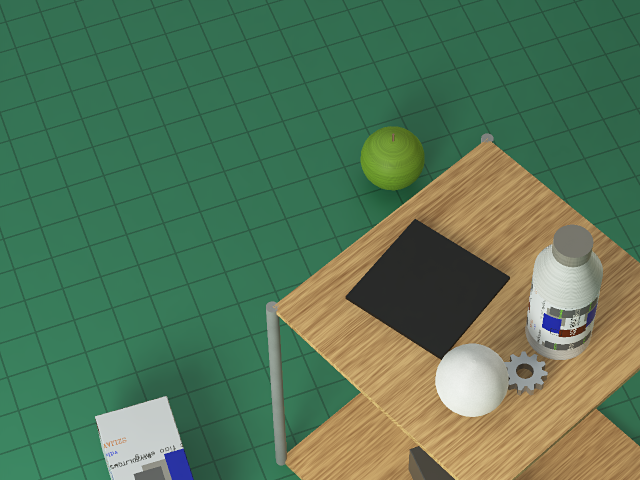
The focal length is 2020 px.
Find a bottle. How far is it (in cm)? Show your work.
Location: (564, 295)
Edge pixels: (531, 286), (598, 297)
Apparent span = √((598 − 531)² + (297 − 286)²) = 68 px
Physical span ≈ 5.2 cm
Depth = focal length × physical span / apparent span = 2020 × 5.2 / 68 = 154.5 cm
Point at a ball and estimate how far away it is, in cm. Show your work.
Location: (472, 380)
Edge pixels: (436, 380), (508, 380)
Apparent span = 508 − 436 = 72 px
Physical span ≈ 5.5 cm
Depth = focal length × physical span / apparent span = 2020 × 5.5 / 72 = 154.3 cm
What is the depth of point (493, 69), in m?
2.114
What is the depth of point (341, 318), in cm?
163.2
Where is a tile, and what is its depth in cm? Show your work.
Location: (428, 288)
Edge pixels: (380, 257), (476, 318)
Apparent span = √((476 − 380)² + (318 − 257)²) = 114 px
Physical span ≈ 9.6 cm
Depth = focal length × physical span / apparent span = 2020 × 9.6 / 114 = 170.1 cm
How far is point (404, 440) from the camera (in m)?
1.865
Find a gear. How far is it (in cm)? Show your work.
Location: (529, 365)
Edge pixels: (523, 352), (530, 395)
Apparent span = √((530 − 523)² + (395 − 352)²) = 44 px
Physical span ≈ 3.6 cm
Depth = focal length × physical span / apparent span = 2020 × 3.6 / 44 = 165.3 cm
